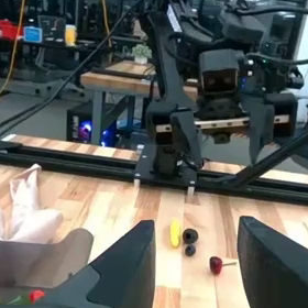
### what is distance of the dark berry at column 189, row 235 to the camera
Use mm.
528 mm

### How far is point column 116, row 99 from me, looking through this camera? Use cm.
276.4 cm

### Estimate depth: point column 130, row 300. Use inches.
2.6 in

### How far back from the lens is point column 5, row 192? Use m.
0.611 m

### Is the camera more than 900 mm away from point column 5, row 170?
no

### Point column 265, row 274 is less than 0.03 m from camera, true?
no

